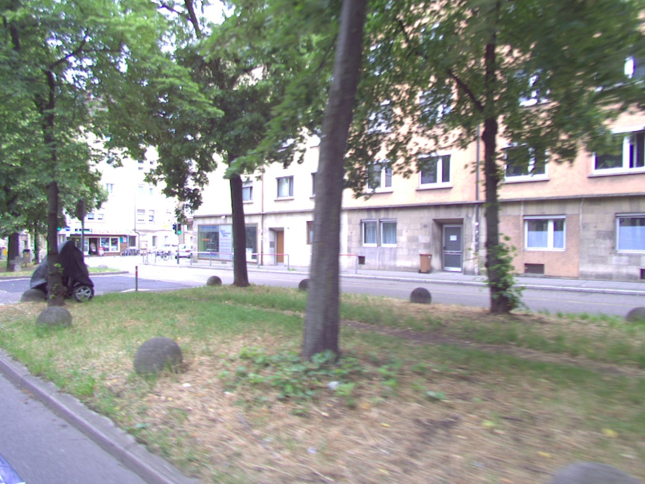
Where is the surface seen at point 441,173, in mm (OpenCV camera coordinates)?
(5470, -3063, 19426)

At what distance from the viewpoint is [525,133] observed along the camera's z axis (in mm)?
7051

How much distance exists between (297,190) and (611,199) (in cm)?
1572

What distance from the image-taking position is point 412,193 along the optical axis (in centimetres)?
2022

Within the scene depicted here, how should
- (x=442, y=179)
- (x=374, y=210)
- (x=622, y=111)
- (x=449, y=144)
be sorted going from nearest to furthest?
1. (x=622, y=111)
2. (x=449, y=144)
3. (x=374, y=210)
4. (x=442, y=179)

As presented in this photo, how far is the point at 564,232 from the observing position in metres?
16.0

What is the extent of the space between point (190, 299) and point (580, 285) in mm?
12016

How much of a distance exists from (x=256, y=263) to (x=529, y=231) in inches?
659

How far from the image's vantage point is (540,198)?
16344 millimetres

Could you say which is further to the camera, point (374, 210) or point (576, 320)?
point (374, 210)

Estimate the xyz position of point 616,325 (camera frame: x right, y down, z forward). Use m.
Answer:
(4.47, 1.23, 6.48)

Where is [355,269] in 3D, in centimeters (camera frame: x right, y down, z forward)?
(176, 143, 2247)

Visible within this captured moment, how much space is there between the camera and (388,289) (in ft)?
45.4

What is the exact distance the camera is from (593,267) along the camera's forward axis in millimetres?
15352

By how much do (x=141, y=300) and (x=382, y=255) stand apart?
45.2 ft

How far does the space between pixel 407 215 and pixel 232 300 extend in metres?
12.5

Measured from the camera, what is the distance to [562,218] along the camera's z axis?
16154mm

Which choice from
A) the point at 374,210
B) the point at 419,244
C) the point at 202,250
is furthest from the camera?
the point at 202,250

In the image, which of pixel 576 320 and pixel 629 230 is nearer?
pixel 576 320

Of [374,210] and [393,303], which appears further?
[374,210]

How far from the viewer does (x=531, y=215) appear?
1676 centimetres

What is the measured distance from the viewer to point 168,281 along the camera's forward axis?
17545 mm

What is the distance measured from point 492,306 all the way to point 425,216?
11.0 m
